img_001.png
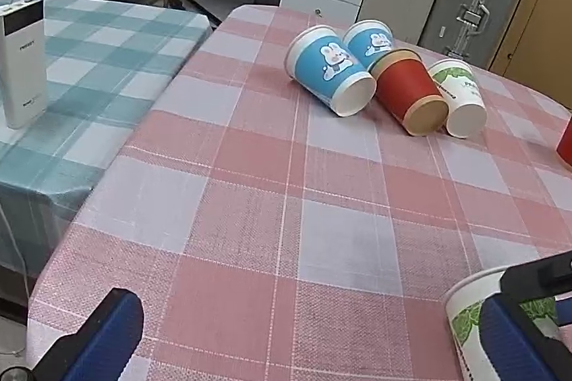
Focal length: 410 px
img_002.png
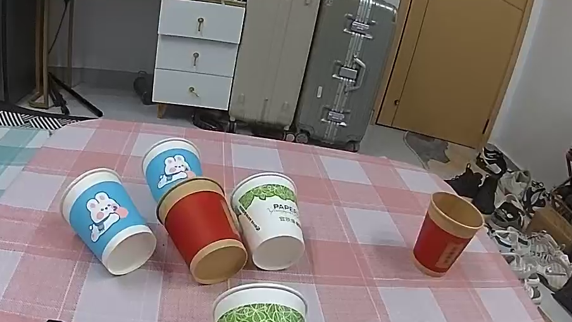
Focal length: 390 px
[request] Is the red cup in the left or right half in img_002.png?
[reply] left
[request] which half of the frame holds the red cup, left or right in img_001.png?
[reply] right
